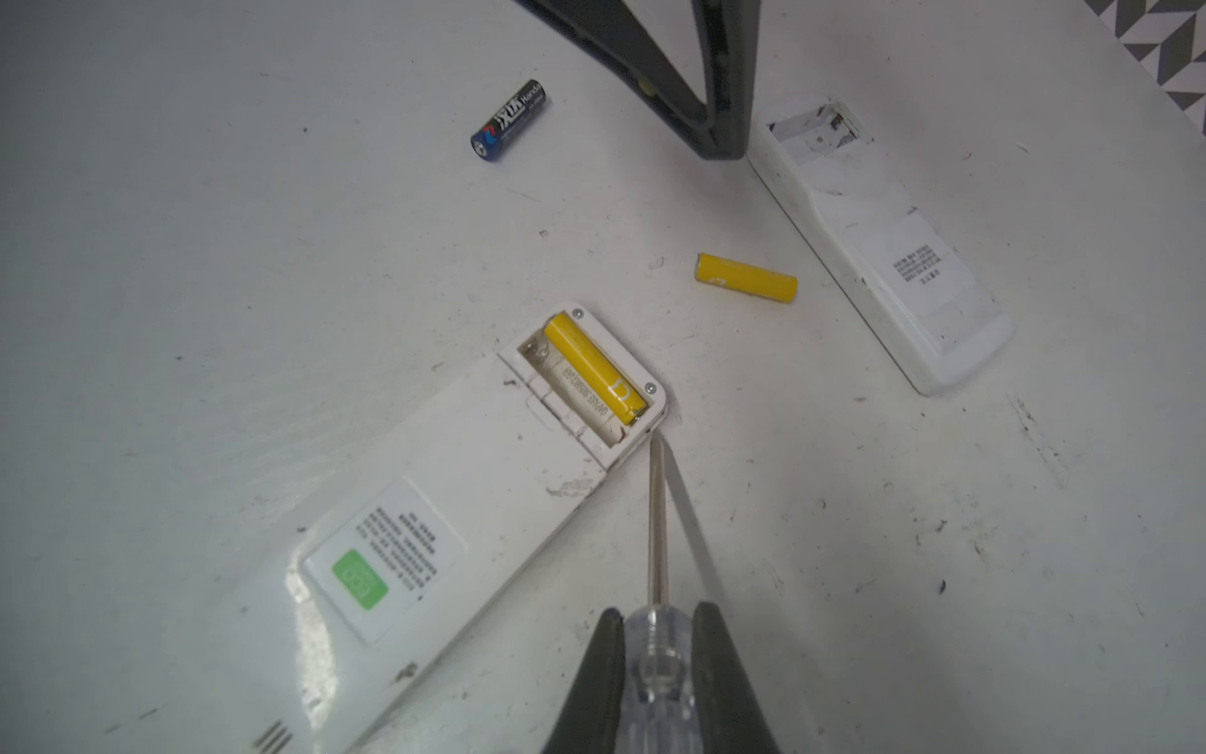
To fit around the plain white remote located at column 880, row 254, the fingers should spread 52mm.
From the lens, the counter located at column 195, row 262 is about 148mm away.
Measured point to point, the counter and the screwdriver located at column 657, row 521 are 182mm apart.
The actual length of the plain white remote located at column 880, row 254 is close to 149mm.
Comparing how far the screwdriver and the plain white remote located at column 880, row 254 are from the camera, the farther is the plain white remote.
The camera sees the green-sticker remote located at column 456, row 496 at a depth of 131mm.
